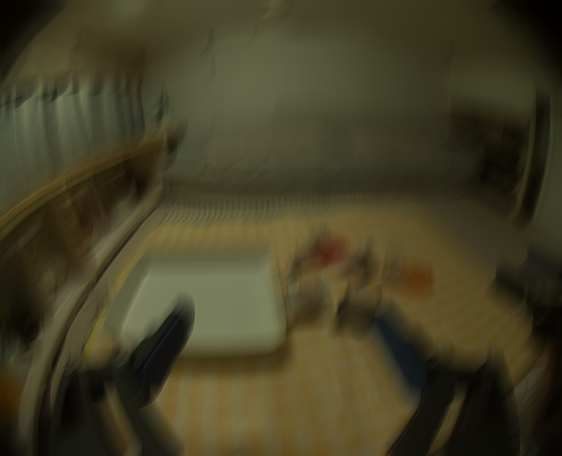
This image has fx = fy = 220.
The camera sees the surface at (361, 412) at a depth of 239mm.
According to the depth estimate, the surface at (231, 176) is 900mm from the camera.
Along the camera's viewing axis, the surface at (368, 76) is 1045mm out.
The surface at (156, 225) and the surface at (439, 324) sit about 829mm from each other.
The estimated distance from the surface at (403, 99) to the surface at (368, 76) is 315mm.
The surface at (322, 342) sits 354mm from the camera.
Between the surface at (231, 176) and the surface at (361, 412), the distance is 911mm.
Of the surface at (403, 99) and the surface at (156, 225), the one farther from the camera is the surface at (403, 99).
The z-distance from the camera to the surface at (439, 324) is 340mm.
